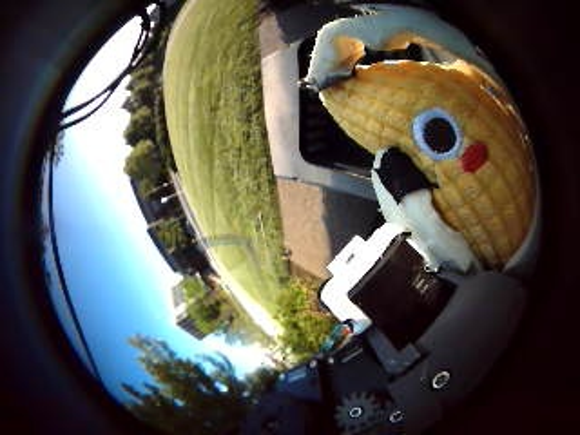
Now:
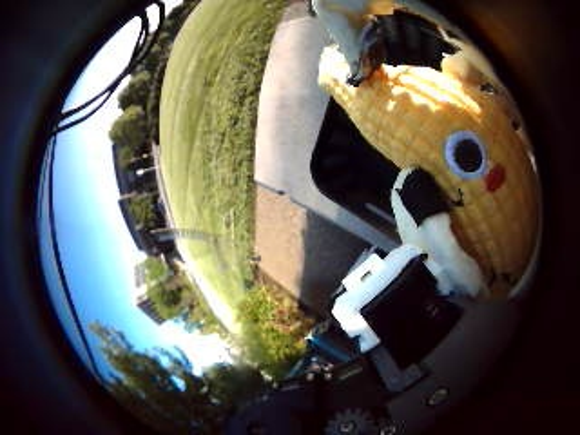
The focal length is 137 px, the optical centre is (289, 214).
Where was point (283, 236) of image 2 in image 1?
[308, 225]
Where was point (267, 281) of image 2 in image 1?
[300, 274]
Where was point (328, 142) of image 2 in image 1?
[308, 138]
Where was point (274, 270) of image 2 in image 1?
[305, 261]
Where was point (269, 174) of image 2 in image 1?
[284, 170]
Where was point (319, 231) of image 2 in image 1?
[338, 213]
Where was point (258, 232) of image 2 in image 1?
[285, 228]
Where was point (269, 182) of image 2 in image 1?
[284, 174]
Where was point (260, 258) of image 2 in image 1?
[290, 252]
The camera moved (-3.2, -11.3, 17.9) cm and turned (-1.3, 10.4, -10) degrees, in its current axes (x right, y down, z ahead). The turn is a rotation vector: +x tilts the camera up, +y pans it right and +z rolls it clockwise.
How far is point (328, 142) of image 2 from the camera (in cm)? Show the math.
Match in image 1: (308, 138)
Lens distortion: too large to triangulate
Depth by eye ≈ 18.6 cm
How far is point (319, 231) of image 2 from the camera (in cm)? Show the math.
Match in image 1: (338, 213)
Lens distortion: small
Without the rotation = (338, 213) rotated by (1.3, -10.4, 10) degrees = (311, 216)
Shift in y = 216 - 231 = -15 px
Pixels from centre = 216 - 214 = 2 px
Depth = (focal length × move down - pixels from centre × move ahead) / shift = (137 × (-11.3) - 2 × 17.9) / (-15) = (-1548.1 - 35.8) / (-15) = -1583.9 / (-15) = 105.6 cm
